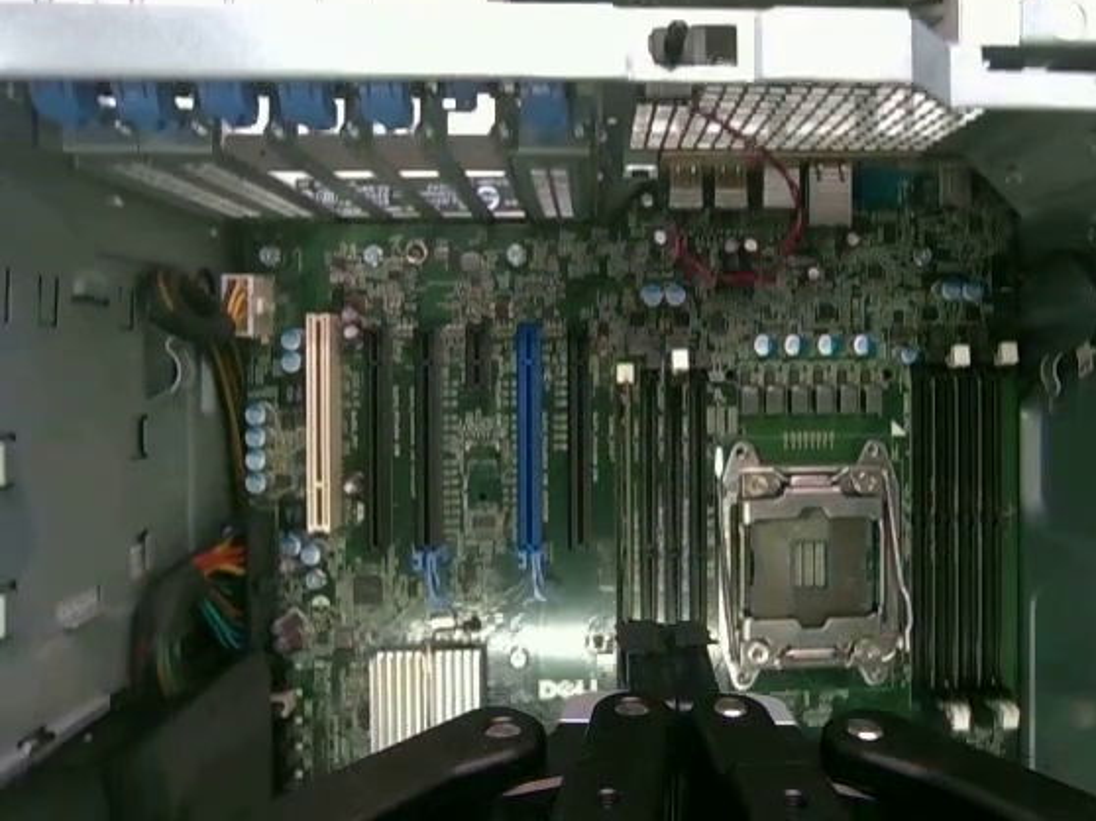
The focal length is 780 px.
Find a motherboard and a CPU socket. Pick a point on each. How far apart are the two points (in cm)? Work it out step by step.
Motherboard: at (531, 438), depth: about 31.3 cm
CPU socket: at (814, 590), depth: about 32.4 cm
Offset across the image: about 13.4 cm
Depth offset = 32.4 - 31.3 = 1.1 cm
Total distance = sqrt(offset across the image^2 + depth offset^2) = sqrt(13.4^2 + 1.1^2) = 13.4 cm
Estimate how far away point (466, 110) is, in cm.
21.3
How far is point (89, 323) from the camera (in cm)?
23.2
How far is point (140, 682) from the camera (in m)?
0.246
